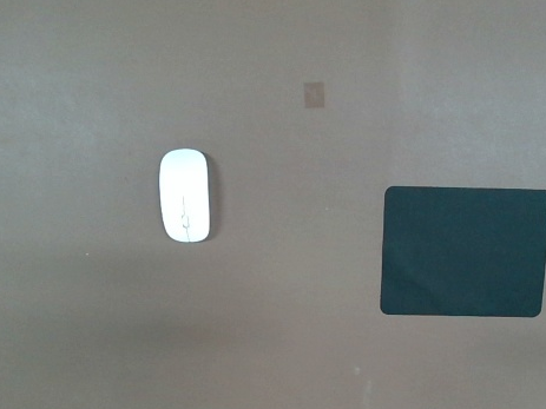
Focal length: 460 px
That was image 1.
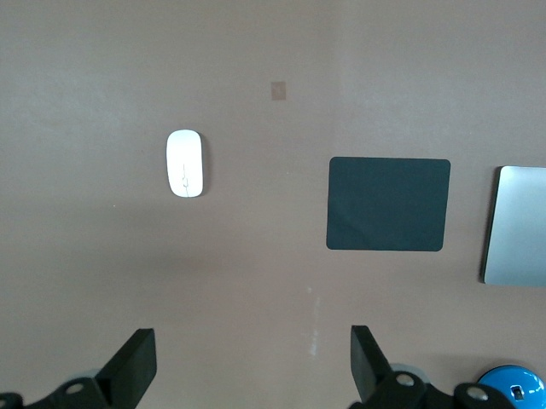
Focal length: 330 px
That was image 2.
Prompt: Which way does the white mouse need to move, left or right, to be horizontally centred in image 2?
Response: right

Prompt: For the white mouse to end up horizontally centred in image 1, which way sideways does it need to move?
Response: right

